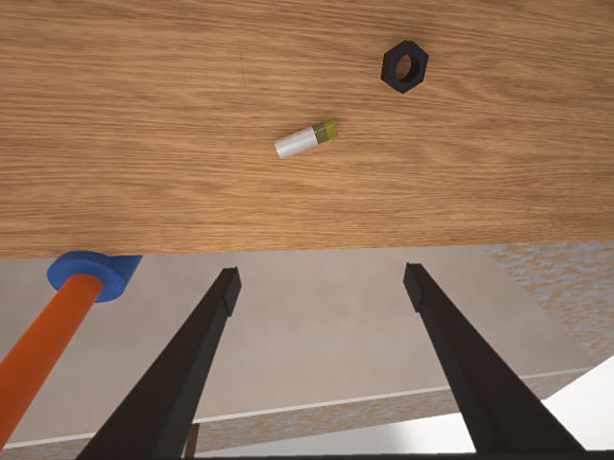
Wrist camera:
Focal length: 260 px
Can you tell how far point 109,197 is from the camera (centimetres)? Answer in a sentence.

From the viewpoint of this photo, point 109,197 is 32.4 centimetres away.

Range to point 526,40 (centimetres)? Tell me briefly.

Point 526,40 sits 26.7 centimetres from the camera.

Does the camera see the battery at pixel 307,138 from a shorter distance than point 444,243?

yep

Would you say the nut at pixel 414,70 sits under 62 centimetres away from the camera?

yep

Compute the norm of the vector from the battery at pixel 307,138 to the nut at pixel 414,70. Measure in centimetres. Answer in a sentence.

The direct distance between the battery at pixel 307,138 and the nut at pixel 414,70 works out to 12.9 centimetres.

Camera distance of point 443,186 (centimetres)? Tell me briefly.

From the lens, point 443,186 is about 36.7 centimetres away.

